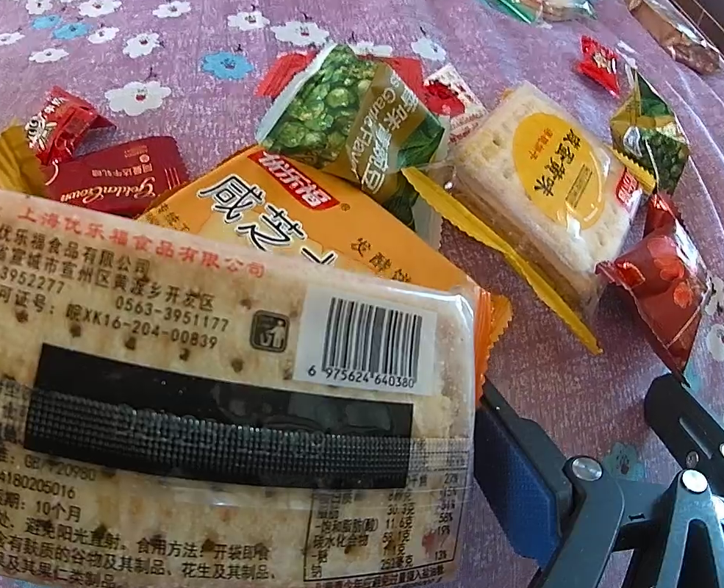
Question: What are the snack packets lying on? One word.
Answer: Tablecloth

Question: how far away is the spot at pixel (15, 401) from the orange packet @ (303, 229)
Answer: 8.3 cm

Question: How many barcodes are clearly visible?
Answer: There is one clearly visible barcode.

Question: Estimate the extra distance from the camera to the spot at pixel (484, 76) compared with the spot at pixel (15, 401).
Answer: 15.5 cm

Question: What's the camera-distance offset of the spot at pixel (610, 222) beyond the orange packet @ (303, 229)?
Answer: 2.8 cm

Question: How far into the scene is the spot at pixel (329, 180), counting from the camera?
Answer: 12.7 cm

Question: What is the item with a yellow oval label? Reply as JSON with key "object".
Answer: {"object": "packaged crackers"}

